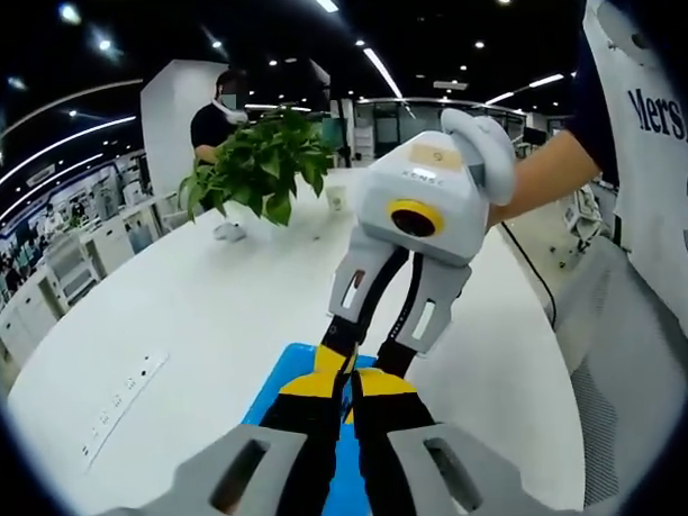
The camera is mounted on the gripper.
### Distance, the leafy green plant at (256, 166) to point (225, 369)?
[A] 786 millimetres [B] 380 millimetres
B

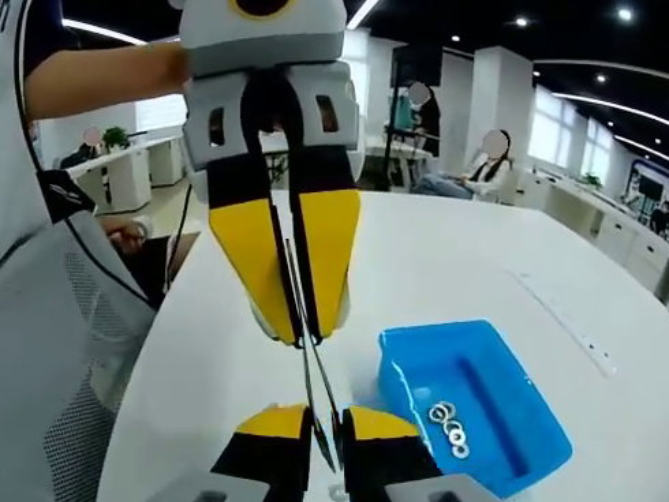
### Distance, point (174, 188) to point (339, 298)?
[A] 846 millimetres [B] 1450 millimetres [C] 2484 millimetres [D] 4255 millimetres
D

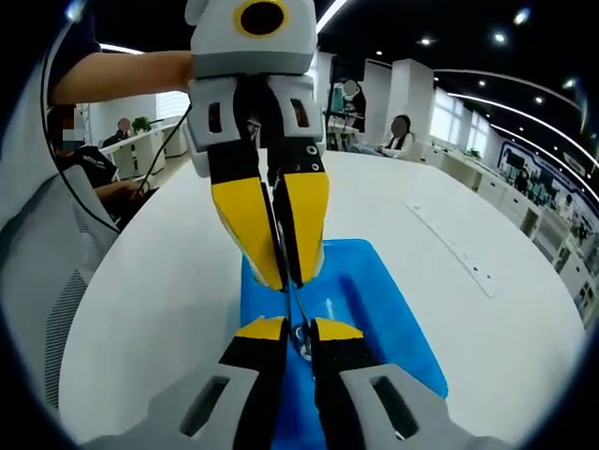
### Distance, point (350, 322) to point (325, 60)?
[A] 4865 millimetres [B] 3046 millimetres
A

